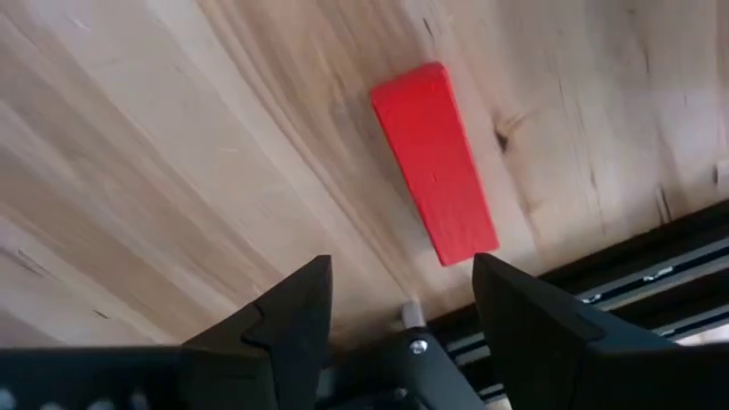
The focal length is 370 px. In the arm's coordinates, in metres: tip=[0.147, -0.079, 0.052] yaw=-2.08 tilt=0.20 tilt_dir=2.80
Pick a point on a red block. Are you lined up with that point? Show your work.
Red block: at (434, 162)
Going straight down, the gripper lands at: (390, 166)
Error right in the image ≈ 0.017 m
Error up in the image ≈ 0.008 m
Image right, in the arm's axes = (cos(yaw), sin(yaw)) = (cos(-2.08), sin(-2.08)) = (-0.487, -0.873)
Image up, in the arm's axes = (-sin(yaw), cos(yaw)) = (0.873, -0.487)
Move = error right × image right + error up × image up = 0.017 × (-0.487, -0.873) + 0.008 × (0.873, -0.487) = (-0.001, -0.019) m
New position = tip + move = (0.147, -0.079) + (-0.001, -0.019) = (0.146, -0.098) m
Distance to move = √((-0.001)² + (-0.019)²) = 0.019 m
Lined up (within 0.02 m)? 0.019 < 0.02, so yes
